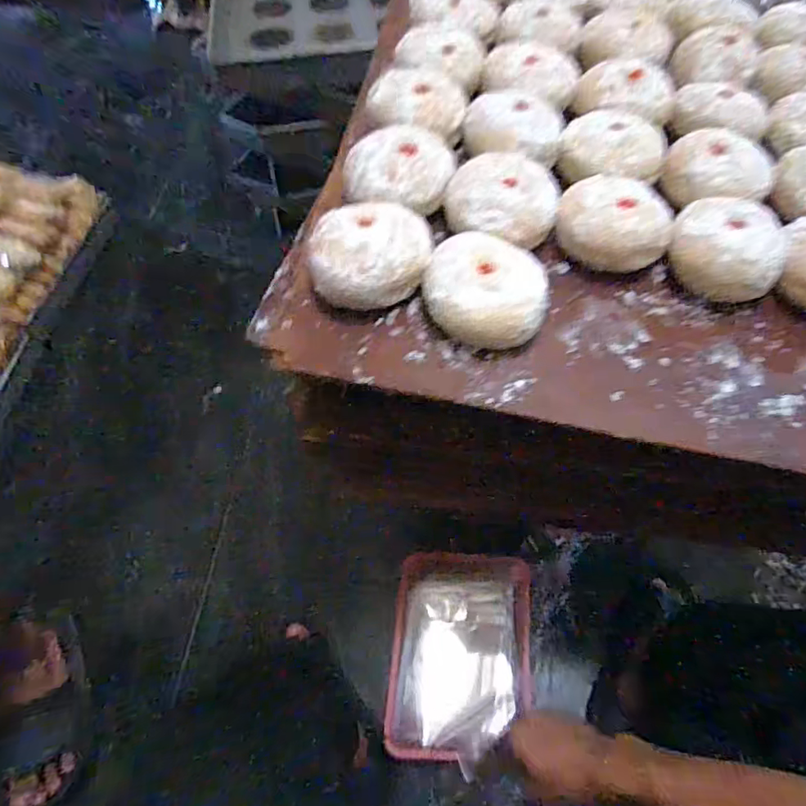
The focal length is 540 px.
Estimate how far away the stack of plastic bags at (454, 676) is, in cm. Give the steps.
Edges: (490, 578), (466, 777)
Real span ≈ 29.3 cm
Span in pixels = √((490 − 466)² + (777 − 578)²) = 200 px
Depth = focal length × real span ÷ span in pixels = 540 × 29.3 ÷ 200 = 79.1 cm
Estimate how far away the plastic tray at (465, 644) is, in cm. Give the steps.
Edges: (448, 552), (448, 763)
Real span ≈ 31.1 cm
Span in pixels = 763 − 552 = 211 px
Depth = focal length × real span ÷ span in pixels = 540 × 31.1 ÷ 211 = 79.6 cm
